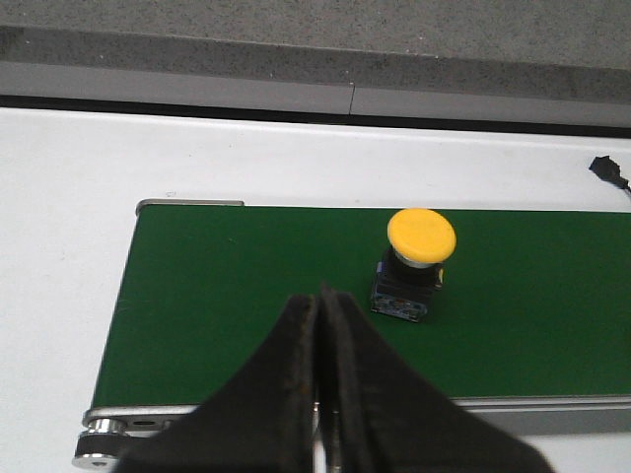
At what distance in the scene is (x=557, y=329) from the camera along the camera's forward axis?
321 mm

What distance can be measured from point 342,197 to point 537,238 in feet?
0.600

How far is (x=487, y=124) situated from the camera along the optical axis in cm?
56.6

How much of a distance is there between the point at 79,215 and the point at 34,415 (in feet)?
0.578

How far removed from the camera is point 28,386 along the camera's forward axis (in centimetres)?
33.5

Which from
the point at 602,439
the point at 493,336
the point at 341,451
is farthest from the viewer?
the point at 602,439

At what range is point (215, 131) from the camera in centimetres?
52.7

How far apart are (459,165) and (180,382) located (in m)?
0.371

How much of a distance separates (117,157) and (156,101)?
0.084 m

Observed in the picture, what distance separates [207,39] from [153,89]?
93mm

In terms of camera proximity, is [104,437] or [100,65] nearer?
[104,437]

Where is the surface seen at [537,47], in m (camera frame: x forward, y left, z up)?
(0.508, -0.231, 0.174)

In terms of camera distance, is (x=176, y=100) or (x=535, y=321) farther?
(x=176, y=100)

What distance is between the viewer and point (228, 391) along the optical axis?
0.070 m

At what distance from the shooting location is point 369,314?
1.043 ft

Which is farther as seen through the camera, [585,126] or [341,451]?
[585,126]

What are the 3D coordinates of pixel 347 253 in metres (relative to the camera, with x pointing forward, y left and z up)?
(0.350, -0.023, -0.028)

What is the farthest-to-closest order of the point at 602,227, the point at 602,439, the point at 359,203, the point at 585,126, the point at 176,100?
the point at 585,126
the point at 176,100
the point at 359,203
the point at 602,227
the point at 602,439

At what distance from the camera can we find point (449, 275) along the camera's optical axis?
1.129ft

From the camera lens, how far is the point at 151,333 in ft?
0.978

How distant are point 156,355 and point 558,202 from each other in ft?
1.356

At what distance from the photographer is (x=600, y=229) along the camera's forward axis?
0.386 metres

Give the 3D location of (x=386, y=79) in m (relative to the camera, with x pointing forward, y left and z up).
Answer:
(0.505, -0.074, 0.141)
